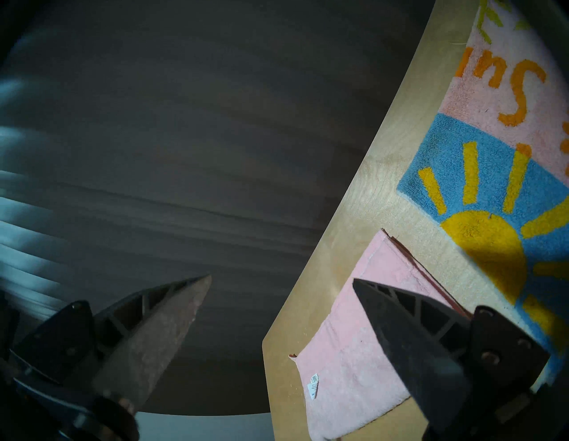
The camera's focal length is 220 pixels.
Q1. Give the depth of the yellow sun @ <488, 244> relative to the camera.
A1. It's roughly 16.0 cm from the lens.

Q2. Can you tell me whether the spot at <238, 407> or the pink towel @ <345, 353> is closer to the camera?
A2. Pretty sure it's the pink towel @ <345, 353>.

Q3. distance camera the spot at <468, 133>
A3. About 18.7 cm from the camera.

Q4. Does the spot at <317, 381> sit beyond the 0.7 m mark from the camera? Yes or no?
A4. No.

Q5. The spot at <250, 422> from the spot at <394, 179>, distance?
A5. The distance is about 153.6 cm.

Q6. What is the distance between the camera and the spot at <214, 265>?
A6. 119.4 cm from the camera.

